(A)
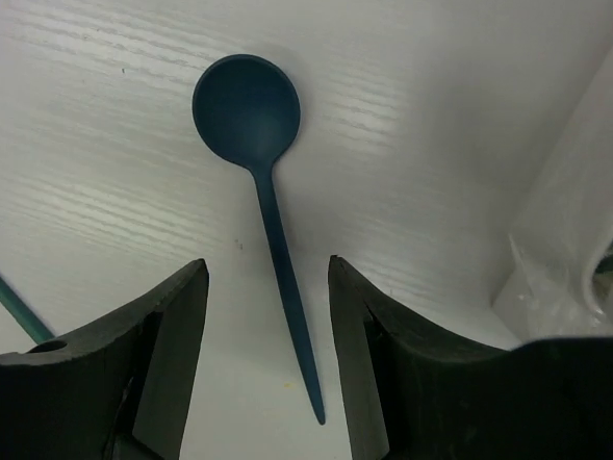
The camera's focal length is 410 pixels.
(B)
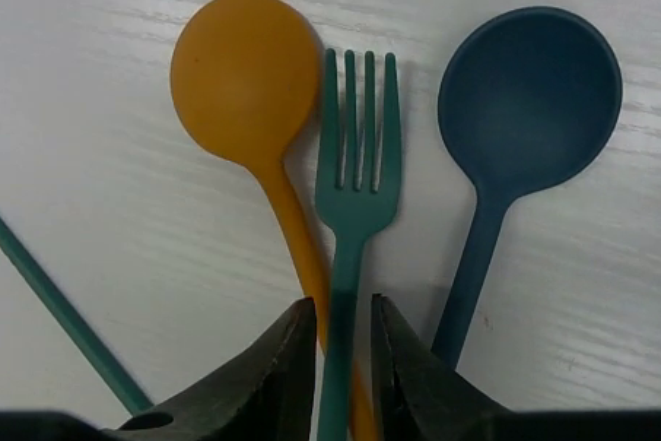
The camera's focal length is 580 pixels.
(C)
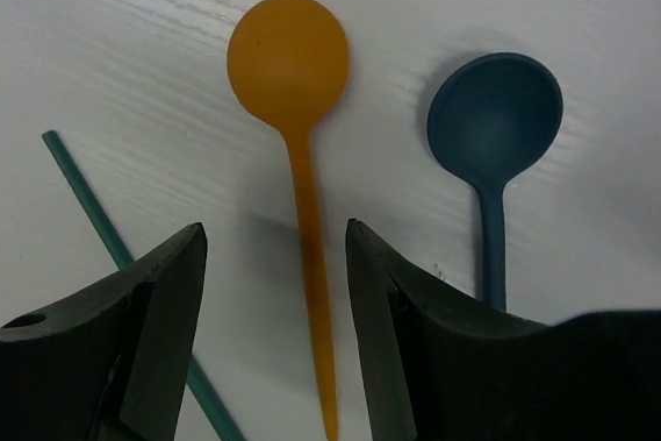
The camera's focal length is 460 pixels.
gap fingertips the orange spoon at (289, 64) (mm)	55
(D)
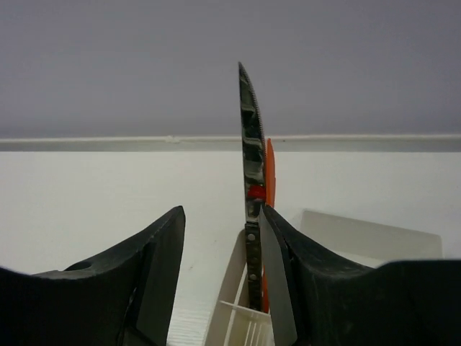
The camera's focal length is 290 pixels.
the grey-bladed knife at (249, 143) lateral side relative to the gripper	right
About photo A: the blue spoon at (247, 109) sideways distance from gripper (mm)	8 left
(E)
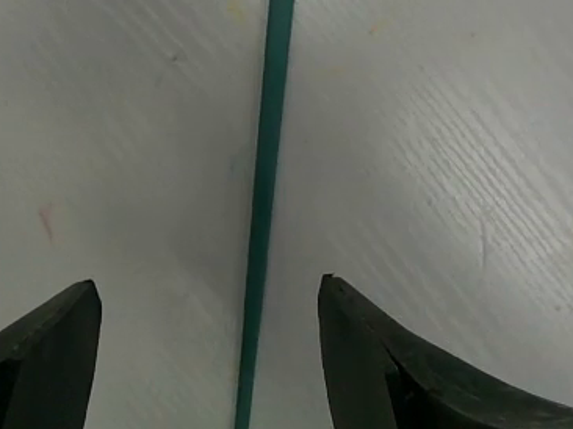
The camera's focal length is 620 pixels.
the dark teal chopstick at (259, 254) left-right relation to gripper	right
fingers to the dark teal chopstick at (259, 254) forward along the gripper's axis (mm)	27
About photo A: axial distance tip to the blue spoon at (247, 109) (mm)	49
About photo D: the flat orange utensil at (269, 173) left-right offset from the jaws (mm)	32 right
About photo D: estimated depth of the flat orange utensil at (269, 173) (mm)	201
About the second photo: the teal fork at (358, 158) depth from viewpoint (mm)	150
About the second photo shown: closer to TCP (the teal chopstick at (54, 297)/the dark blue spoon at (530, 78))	dark blue spoon
